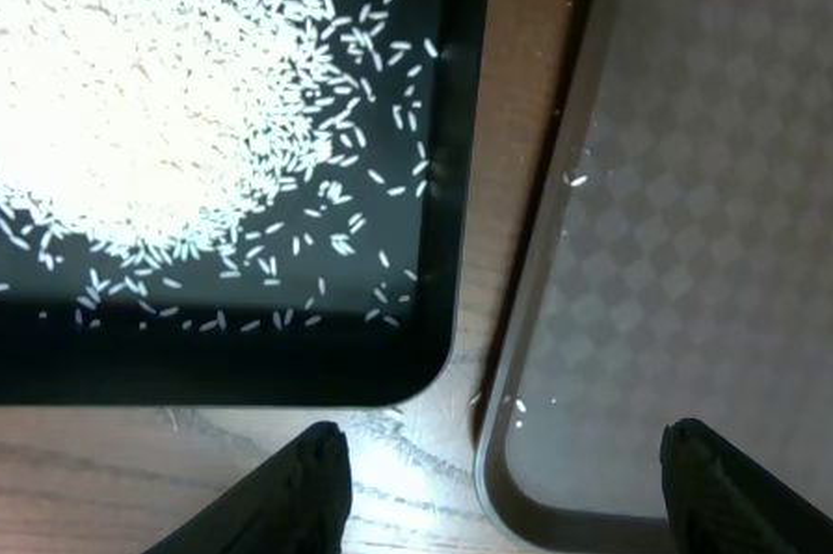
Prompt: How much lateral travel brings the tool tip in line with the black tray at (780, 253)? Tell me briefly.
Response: 120 mm right or so.

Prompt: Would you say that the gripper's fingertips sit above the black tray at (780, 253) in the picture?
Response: No.

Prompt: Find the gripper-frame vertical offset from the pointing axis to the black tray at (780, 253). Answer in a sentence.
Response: The gripper's vertical error to the black tray at (780, 253), expressed in its own frame, is 47 mm down.

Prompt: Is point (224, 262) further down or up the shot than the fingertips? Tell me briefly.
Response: In the shot, point (224, 262) appears further up.

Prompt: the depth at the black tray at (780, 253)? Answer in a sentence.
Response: The camera is 257 mm from the black tray at (780, 253).

